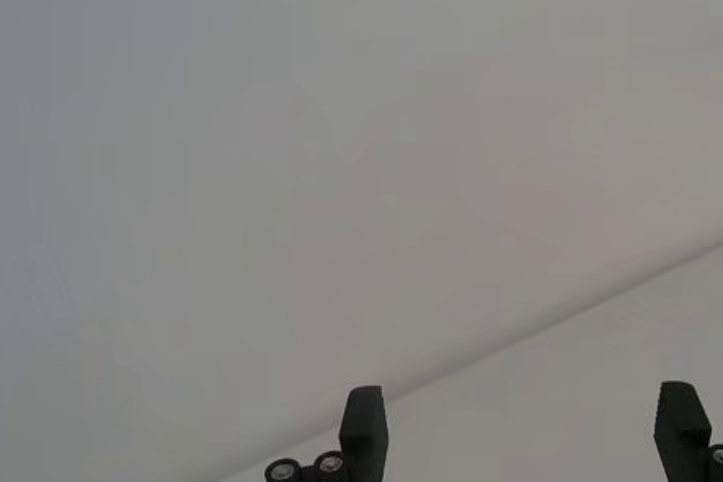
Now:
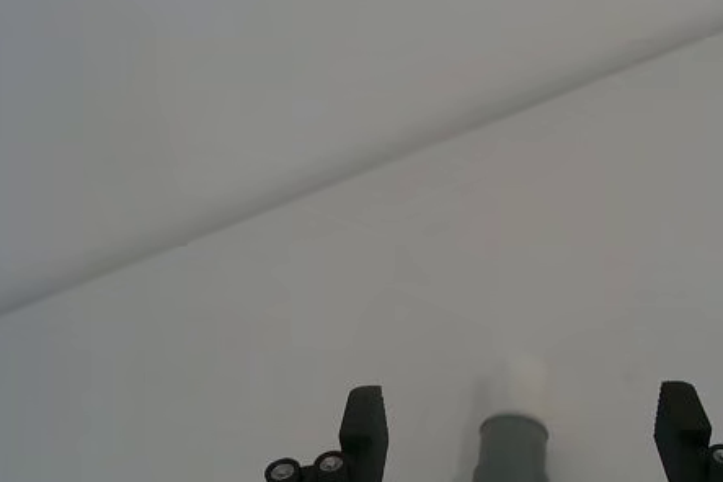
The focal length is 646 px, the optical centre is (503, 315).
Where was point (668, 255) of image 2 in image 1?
[570, 476]
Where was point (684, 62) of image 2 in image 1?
[576, 324]
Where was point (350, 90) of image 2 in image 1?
[304, 364]
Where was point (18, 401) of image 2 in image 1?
out of view
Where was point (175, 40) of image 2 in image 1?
[165, 335]
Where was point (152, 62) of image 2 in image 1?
[145, 353]
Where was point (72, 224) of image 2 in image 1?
out of view
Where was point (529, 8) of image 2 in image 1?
[447, 293]
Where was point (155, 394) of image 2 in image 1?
out of view
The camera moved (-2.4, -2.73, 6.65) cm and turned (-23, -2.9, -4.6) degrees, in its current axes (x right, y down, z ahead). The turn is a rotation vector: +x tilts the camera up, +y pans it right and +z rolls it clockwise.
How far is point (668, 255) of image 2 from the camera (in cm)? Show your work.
Match in image 1: (570, 476)
Lens distortion: small
Without the rotation = (570, 476) rotated by (23, 2.9, 4.6) degrees = (599, 219)
Parallax in x = 599 − 668 = -69 px
Pixels from centre = 599 − 503 = 96 px
Depth = (focal length × move right − pixels from centre × move ahead) ÷ parallax = (646 × (-2.4) − 96 × 6.65) ÷ (-69) = (-1550.4 − 638.4) ÷ (-69) = -2188.8 ÷ (-69) = 31.7 cm
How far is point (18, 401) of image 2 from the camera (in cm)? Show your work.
Match in image 1: out of view, so can't triangulate
Estimated depth ≈ 32.0 cm
